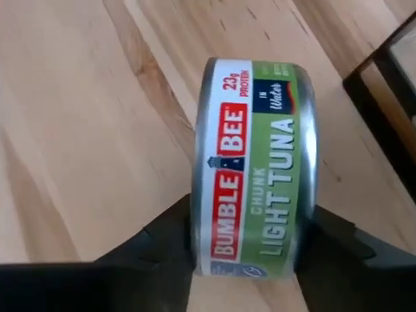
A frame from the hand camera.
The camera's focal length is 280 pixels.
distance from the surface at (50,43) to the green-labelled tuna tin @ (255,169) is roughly 17.0 cm
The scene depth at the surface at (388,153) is 14.8 cm.
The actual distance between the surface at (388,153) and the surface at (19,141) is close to 21.6 cm.
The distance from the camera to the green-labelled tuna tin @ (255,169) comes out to 7.6 cm.
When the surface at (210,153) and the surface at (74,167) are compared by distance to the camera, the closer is the surface at (210,153).
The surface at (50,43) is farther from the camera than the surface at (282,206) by 10.4 cm.
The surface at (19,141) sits 17.6 cm from the camera.
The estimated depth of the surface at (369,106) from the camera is 14.3 cm.
